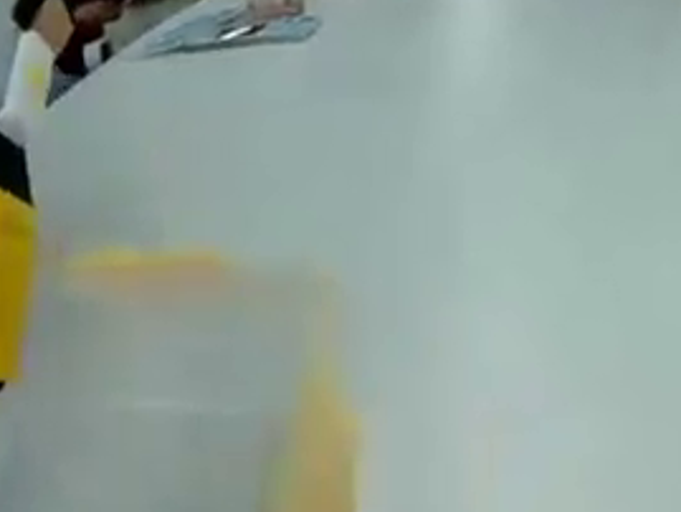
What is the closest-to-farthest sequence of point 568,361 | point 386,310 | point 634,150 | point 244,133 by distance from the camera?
point 568,361 < point 386,310 < point 634,150 < point 244,133

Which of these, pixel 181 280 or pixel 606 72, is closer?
pixel 181 280

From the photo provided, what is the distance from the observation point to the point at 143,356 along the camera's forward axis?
24.4 centimetres

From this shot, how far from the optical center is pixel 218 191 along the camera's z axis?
35.0cm

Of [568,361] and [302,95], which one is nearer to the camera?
[568,361]

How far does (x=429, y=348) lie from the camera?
0.226 metres

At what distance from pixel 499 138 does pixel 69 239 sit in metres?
0.309

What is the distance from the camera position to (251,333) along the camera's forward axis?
0.245 meters

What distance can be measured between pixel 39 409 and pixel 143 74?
1.604 feet

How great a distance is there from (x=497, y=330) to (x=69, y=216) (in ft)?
1.013

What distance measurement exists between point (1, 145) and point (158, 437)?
134 millimetres

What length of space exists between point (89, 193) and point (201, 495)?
27.9 centimetres

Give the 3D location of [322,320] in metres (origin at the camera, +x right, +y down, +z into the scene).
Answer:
(-0.008, 0.030, 0.247)

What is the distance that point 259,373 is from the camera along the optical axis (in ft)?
0.743

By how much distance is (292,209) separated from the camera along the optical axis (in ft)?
1.052

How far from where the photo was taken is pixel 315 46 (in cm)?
58.3

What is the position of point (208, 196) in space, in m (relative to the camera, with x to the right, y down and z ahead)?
(-0.087, -0.041, 0.347)

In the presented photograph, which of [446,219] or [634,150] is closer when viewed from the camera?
[446,219]

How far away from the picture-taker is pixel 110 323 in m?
0.265

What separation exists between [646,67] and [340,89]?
13.59 inches

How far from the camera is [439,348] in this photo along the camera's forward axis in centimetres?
22.5

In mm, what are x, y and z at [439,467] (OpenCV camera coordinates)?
(35, 77, 181)

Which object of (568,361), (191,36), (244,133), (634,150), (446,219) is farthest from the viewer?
(191,36)
